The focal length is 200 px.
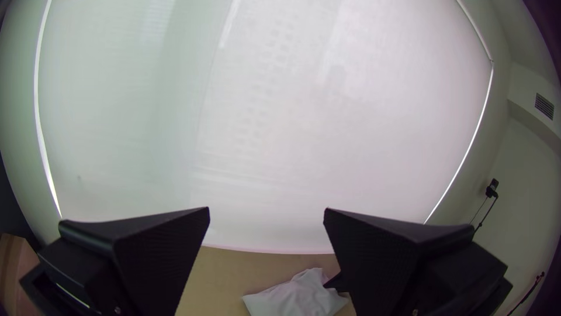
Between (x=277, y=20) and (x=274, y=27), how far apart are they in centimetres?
1.8

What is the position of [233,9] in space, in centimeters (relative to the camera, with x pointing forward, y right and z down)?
(32.8, -7.1, -31.3)

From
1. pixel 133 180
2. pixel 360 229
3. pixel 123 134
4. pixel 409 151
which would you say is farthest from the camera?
pixel 409 151

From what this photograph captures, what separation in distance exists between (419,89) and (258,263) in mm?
788

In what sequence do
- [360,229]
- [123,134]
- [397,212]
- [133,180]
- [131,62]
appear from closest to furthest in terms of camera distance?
[360,229] → [131,62] → [123,134] → [133,180] → [397,212]

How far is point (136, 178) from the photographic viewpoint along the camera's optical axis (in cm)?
48.4

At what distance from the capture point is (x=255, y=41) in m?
0.374

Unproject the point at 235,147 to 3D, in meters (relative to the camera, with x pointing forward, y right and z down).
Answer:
(0.494, -0.080, -0.033)

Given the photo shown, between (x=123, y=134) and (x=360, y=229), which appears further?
(x=123, y=134)

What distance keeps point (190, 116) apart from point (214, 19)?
22.7 cm

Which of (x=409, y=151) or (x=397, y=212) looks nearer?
(x=409, y=151)

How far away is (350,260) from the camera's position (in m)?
0.076

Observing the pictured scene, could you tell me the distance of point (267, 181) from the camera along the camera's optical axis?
56.2 centimetres

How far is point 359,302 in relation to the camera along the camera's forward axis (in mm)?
63

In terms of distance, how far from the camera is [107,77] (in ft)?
1.103

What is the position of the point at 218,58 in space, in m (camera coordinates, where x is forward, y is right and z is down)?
(0.380, -0.104, -0.216)

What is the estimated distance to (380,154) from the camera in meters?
0.581

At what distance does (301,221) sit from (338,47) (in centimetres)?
54.3

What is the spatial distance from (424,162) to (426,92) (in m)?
0.303

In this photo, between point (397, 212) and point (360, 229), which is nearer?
point (360, 229)

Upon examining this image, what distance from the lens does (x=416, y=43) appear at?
40.2 cm

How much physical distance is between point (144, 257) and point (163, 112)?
44.2 cm

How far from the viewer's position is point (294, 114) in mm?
475
